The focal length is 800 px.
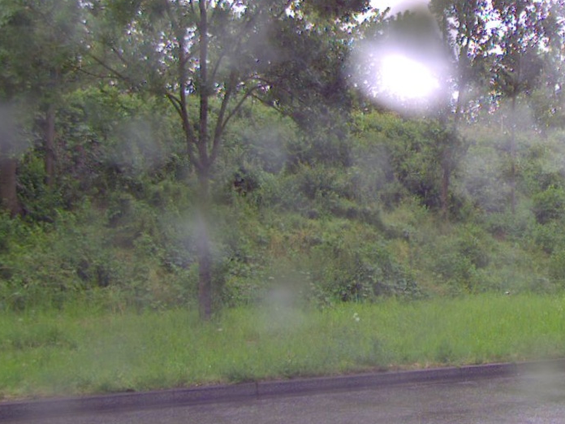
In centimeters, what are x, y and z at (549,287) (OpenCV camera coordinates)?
(670, 184, 1938)

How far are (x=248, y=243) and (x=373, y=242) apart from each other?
123 inches

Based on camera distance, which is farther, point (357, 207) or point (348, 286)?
point (357, 207)

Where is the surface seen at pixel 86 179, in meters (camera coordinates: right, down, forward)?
(-4.70, -0.74, 20.26)

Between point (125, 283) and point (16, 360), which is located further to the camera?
point (125, 283)

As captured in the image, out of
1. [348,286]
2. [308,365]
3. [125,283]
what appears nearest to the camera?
[308,365]

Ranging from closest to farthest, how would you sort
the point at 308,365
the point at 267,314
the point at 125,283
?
1. the point at 308,365
2. the point at 267,314
3. the point at 125,283

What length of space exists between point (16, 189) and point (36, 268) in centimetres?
411

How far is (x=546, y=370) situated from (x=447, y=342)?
1.57m

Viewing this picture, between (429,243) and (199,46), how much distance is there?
32.9ft

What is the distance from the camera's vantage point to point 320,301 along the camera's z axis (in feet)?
51.9

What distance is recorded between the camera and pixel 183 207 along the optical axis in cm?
1956

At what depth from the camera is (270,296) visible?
54.2 ft

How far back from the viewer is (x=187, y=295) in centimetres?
1440

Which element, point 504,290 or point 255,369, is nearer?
point 255,369

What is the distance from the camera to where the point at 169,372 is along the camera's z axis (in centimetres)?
956

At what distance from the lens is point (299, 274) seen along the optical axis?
1768 cm

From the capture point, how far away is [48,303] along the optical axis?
1499 cm

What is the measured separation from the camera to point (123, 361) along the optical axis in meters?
10.2

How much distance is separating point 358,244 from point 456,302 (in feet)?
9.12

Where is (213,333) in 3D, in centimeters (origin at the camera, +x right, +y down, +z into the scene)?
(-107, 186, 1292)

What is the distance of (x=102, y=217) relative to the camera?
18.9m

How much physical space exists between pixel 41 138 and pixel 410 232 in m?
9.66
